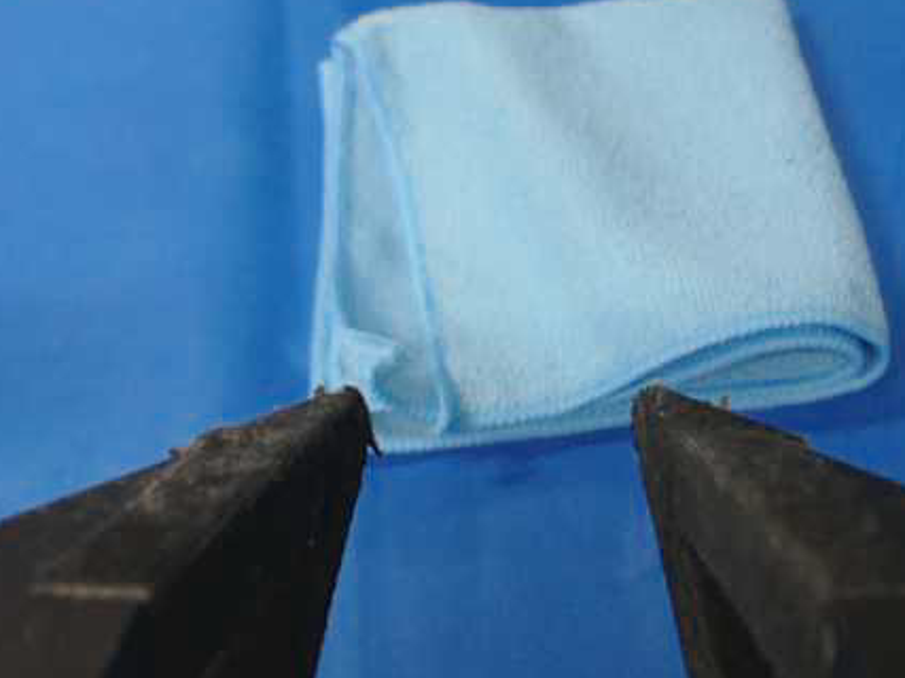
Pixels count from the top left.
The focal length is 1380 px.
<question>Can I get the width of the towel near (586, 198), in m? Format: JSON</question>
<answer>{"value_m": 0.146}</answer>
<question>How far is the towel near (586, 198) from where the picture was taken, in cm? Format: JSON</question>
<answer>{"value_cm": 38.3}</answer>
